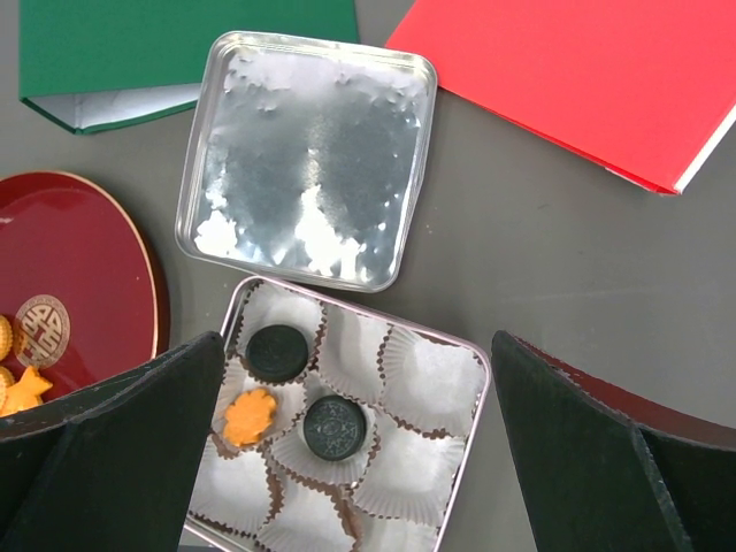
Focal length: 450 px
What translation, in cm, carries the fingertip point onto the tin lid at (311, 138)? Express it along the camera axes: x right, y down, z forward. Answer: [-4.1, -13.1, 20.5]
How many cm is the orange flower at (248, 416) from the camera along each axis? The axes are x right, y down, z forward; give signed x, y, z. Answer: [-8.8, 10.1, 33.1]
